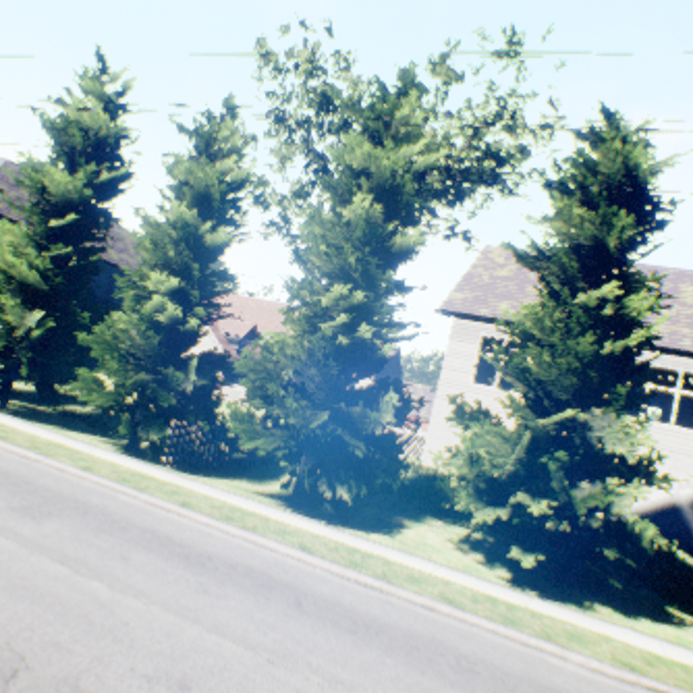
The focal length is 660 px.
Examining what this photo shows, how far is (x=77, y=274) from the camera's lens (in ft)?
71.1

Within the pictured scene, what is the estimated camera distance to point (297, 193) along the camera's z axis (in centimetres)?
3643

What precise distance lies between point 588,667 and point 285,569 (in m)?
4.57

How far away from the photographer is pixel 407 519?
16665 millimetres

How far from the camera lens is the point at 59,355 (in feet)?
68.0

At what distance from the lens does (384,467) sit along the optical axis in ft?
53.8

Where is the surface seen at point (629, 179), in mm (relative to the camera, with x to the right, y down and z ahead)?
(6157, -3698, 14688)

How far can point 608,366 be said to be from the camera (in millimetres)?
14836

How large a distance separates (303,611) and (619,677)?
4.55m

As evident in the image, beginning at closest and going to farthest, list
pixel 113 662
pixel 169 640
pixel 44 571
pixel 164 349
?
pixel 113 662, pixel 169 640, pixel 44 571, pixel 164 349

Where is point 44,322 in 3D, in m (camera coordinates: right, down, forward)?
(-9.36, -0.78, 20.03)

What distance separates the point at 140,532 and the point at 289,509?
6.29m

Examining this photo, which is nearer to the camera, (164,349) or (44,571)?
(44,571)

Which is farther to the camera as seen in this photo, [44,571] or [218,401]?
[218,401]

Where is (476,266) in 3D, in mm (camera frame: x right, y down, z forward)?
(5693, -3640, 29736)

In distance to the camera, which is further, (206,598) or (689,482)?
(689,482)

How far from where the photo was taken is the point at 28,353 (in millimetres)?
20085

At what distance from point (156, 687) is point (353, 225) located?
13.3m

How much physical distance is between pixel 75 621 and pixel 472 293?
2287 centimetres

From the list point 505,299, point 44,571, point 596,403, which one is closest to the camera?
point 44,571

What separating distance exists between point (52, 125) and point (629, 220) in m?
18.0

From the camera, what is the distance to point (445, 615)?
34.6ft

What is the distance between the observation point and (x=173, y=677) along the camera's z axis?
5.87m
